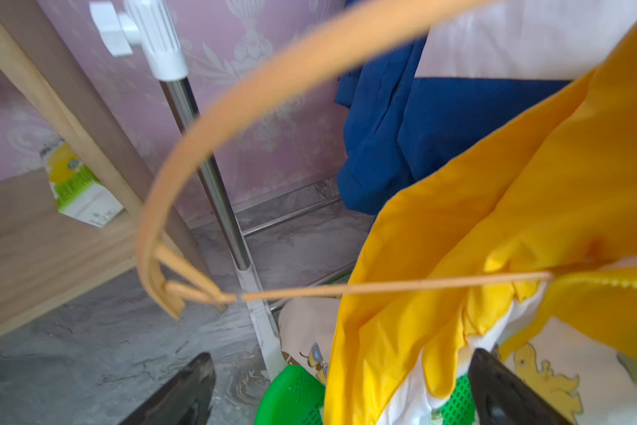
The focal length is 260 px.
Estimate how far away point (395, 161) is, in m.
0.269
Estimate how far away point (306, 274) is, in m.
0.515
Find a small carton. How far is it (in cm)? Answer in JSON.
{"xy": [86, 201], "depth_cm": 26.8}
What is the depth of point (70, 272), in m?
0.263
